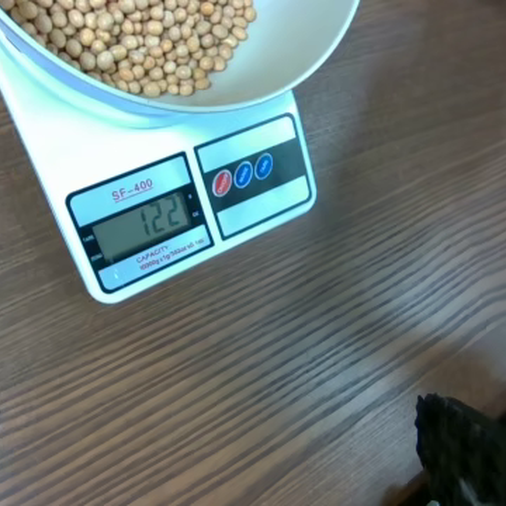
Question: What's the forward offset of the scale at (170, 184) from the fingertips along the tool axis? Tell me briefly.
Answer: About 165 mm along the axis.

Question: Distance between end-effector fingertips and the display at (134, 231)? Answer in a sentence.
Answer: The fingertips are 158 mm from the display at (134, 231).

Question: The scale at (170, 184), relative to the gripper: left side or right side? Tell me briefly.
Answer: Hmm, left.

